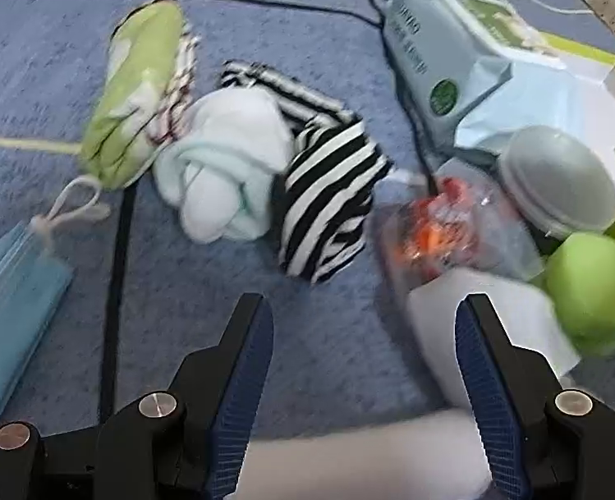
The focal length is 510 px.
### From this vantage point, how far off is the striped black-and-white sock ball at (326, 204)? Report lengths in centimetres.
20.0 centimetres.

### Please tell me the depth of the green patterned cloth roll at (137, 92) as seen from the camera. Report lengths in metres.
0.198 metres.

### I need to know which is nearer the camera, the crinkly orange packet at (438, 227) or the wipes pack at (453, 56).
The crinkly orange packet.

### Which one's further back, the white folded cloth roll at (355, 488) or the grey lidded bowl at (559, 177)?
The grey lidded bowl.

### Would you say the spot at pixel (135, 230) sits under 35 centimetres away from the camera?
Yes.

